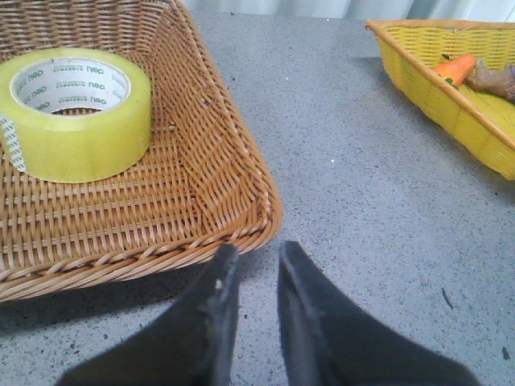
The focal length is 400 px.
For the fingertips to be even with the tape at (56, 148), the arm must advance 16.1 cm.
For the fingertips to be even with the brown basket at (199, 193), the arm must advance 17.6 cm.
The arm's lateral step to align the jaws with the tape at (56, 148) is 13.1 cm left.
Measured against the claw, the brown basket at (199, 193) lies left.
